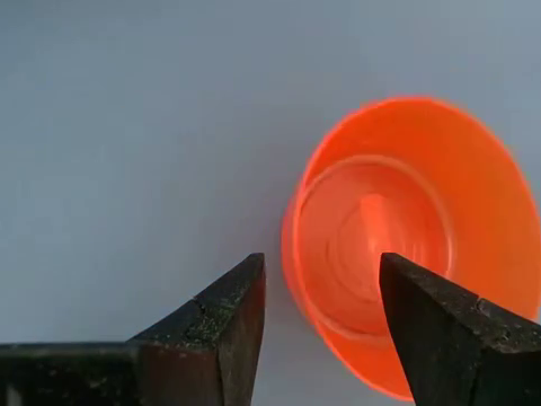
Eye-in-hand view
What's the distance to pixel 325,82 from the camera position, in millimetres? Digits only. 198
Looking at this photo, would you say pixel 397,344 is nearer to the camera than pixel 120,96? yes
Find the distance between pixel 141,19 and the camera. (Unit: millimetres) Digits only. 176
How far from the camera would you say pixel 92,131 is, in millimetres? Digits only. 161
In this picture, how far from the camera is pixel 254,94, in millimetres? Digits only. 185
